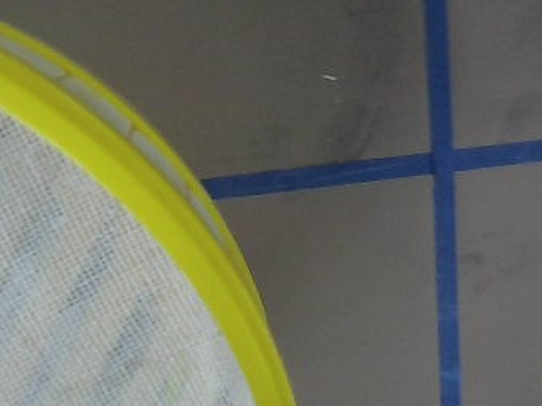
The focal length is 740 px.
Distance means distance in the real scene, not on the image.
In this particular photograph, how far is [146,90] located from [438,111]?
0.419ft

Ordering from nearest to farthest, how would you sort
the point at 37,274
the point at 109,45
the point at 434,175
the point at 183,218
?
the point at 183,218
the point at 37,274
the point at 109,45
the point at 434,175

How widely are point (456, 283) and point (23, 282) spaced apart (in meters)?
0.235

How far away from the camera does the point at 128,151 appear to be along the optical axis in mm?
122

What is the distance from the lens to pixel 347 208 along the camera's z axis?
0.334 meters

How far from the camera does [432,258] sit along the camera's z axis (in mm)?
341

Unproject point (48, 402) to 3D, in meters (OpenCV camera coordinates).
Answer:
(-0.050, 0.045, 0.164)

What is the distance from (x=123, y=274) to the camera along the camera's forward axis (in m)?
0.155

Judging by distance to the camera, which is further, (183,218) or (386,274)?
(386,274)

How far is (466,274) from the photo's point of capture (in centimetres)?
34.4

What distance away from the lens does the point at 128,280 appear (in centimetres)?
15.6

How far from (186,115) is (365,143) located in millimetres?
79

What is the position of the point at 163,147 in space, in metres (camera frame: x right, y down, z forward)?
(-0.021, -0.011, 0.144)

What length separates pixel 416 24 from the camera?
1.052 feet

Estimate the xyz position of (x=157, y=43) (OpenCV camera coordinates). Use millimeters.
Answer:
(-48, -67, 313)

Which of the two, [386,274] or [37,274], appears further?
[386,274]

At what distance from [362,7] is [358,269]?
0.115m

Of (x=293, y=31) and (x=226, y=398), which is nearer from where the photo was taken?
(x=226, y=398)

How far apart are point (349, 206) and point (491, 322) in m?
0.089

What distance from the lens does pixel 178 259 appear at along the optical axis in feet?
0.409

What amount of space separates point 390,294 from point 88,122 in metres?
0.245

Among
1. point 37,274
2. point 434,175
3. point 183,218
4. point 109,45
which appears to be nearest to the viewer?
point 183,218

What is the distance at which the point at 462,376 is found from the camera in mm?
354
